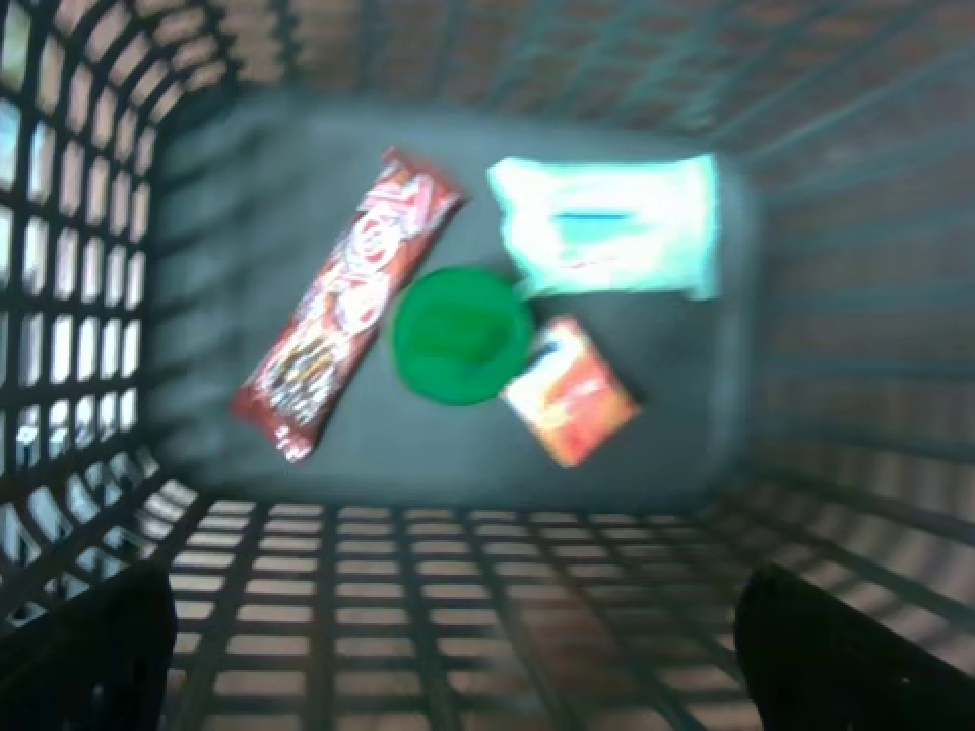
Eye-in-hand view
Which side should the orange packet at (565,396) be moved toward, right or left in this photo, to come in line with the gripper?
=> left
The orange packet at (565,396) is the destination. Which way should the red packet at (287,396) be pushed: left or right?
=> right
